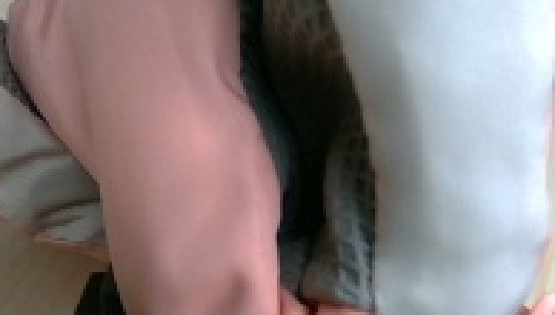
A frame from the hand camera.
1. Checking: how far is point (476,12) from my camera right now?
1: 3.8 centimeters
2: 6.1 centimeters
2
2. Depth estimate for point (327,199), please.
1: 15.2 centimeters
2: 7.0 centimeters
2
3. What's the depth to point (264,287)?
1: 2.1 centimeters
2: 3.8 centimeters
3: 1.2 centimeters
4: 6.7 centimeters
4
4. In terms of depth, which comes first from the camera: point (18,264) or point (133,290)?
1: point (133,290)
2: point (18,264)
1
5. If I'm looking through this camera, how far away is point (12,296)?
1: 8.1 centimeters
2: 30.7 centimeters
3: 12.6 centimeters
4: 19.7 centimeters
3
